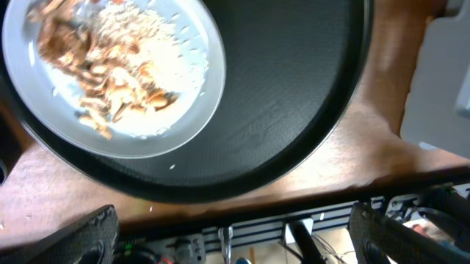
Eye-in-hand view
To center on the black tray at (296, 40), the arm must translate right.
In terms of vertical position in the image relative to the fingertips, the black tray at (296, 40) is further up.
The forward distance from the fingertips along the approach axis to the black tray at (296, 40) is 21 cm.
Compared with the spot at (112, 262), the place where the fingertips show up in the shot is higher.
